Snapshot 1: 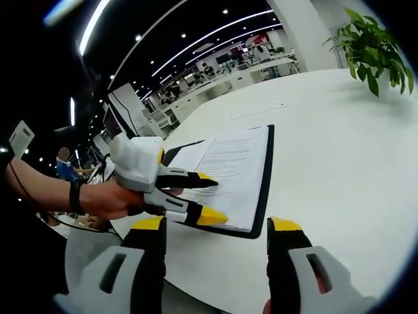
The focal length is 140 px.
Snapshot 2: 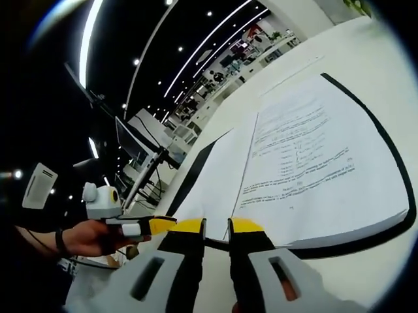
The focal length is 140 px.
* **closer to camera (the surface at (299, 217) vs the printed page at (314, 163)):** the surface at (299, 217)
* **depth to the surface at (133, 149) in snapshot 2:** 0.604 m
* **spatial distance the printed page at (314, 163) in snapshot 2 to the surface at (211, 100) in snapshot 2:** 2.791 m
